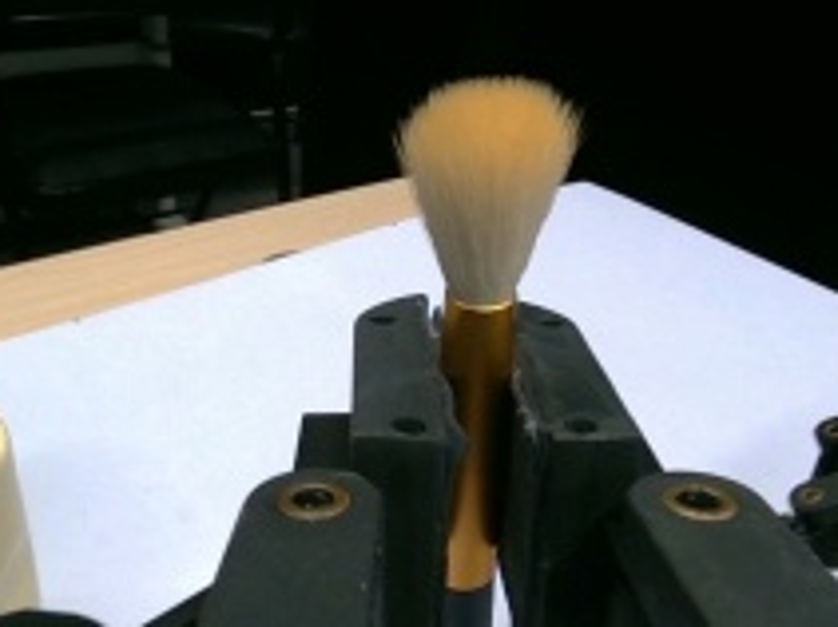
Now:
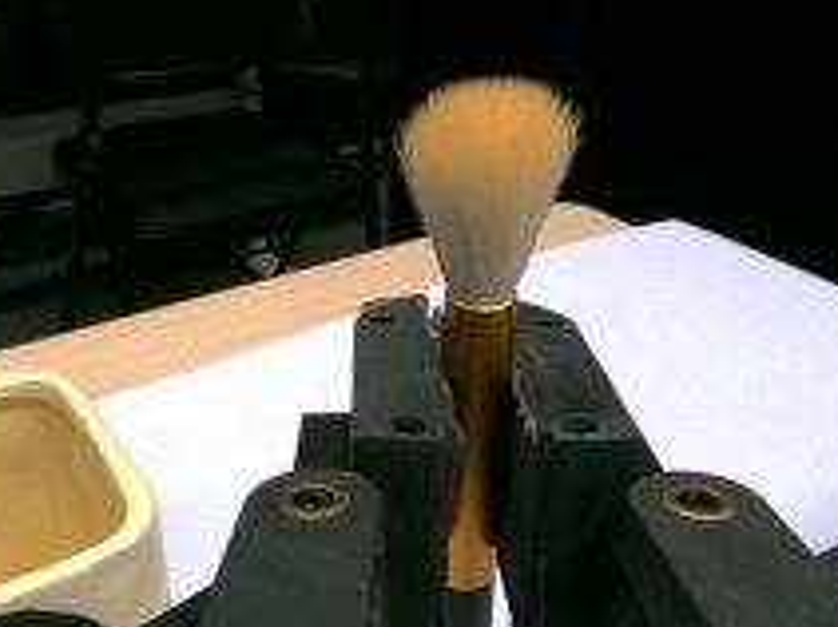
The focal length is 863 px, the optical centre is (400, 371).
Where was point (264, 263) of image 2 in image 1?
[171, 222]
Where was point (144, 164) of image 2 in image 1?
[44, 116]
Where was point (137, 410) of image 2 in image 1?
[18, 359]
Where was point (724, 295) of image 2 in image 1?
[634, 257]
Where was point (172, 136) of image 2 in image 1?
[75, 89]
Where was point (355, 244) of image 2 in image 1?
[266, 200]
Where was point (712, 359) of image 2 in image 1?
[621, 318]
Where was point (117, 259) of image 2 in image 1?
[12, 215]
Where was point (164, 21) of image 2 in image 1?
out of view
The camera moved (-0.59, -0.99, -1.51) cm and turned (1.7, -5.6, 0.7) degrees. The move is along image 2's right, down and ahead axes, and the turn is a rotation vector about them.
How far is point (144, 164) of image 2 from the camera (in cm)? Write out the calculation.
Match in image 1: (44, 116)
Lens distortion: small
Without the rotation = (44, 116) rotated by (-1.7, 5.6, -0.7) degrees = (139, 155)
Shift in y = 155 - 164 = -9 px, too small to triangulate
Estimated depth ≈ 127.6 cm
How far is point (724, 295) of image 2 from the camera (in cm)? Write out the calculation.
Match in image 1: (634, 257)
Lens distortion: small
Without the rotation = (634, 257) rotated by (-1.7, 5.6, -0.7) degrees = (725, 276)
Shift in y = 276 - 295 = -19 px
Pixels from centre = 276 - 371 = -95 px
Depth = (focal length · move down - pixels from centre · move ahead) / shift = (863 · (-0.99) - (-95) · (-1.51)) / (-19) = (-854.37 - 143.45) / (-19) = -997.82 / (-19) = 52.5 cm
